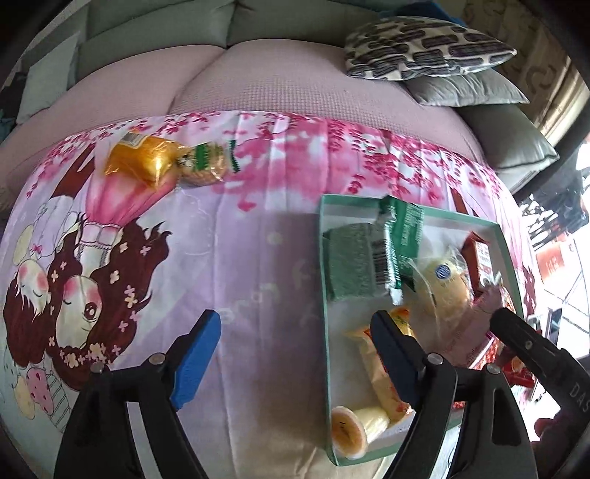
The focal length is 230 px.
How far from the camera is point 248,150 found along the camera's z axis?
0.818 ft

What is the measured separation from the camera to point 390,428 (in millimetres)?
146

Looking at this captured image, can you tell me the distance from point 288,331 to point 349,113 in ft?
1.155

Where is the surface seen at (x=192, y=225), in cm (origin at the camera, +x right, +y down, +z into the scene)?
(-9.8, -2.7, 20.1)

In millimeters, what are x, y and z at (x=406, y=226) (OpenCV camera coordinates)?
(101, -25, 186)

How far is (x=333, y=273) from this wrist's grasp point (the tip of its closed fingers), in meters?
0.058

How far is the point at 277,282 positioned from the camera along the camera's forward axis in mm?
190

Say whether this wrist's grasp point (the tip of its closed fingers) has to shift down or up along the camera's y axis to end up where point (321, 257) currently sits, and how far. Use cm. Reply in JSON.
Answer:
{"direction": "up", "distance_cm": 3.2}

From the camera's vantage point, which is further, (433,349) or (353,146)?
(353,146)

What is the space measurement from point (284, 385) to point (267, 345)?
0.119 ft

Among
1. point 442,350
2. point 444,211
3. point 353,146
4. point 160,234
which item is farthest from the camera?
point 353,146

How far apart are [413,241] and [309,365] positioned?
5.53 inches

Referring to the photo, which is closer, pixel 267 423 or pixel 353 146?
pixel 267 423

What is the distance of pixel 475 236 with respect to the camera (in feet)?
0.707

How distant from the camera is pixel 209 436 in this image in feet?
0.422

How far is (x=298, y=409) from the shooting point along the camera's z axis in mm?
150

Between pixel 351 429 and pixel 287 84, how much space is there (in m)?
0.482

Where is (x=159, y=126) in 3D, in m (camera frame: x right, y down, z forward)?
(-0.199, -0.189, 0.254)

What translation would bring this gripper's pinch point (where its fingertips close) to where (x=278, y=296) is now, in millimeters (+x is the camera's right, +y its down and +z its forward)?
(-13, 1, 55)

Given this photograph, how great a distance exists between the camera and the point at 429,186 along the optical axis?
272mm

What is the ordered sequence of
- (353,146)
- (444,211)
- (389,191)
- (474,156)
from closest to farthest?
(444,211)
(389,191)
(353,146)
(474,156)

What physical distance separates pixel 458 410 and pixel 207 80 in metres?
0.652

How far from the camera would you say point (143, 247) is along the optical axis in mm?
185

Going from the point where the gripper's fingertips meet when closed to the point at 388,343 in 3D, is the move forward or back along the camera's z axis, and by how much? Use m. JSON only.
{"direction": "back", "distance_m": 0.044}

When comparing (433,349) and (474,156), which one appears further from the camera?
(474,156)

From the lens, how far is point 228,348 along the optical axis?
6.41 inches

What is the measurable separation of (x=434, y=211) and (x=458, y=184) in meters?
0.156
